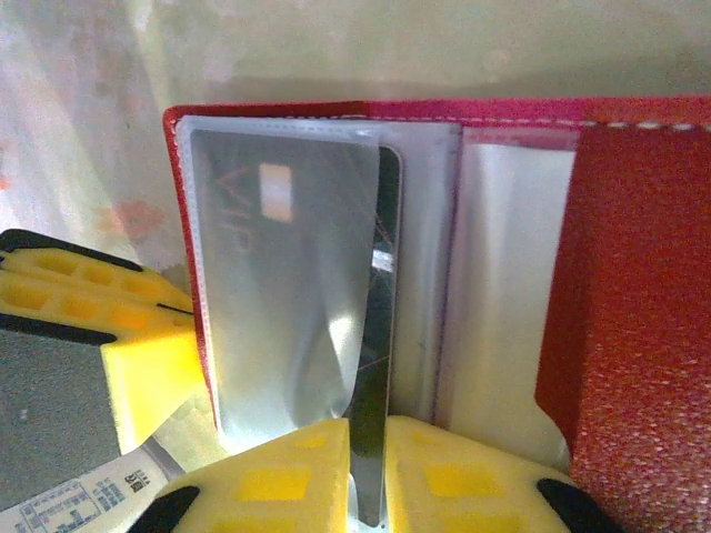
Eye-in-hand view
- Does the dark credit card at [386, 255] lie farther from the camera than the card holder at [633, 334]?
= yes
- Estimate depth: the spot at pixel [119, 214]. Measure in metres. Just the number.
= 0.17
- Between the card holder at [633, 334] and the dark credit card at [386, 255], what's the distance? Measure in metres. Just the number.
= 0.04
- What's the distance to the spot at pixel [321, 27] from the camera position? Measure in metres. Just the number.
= 0.09
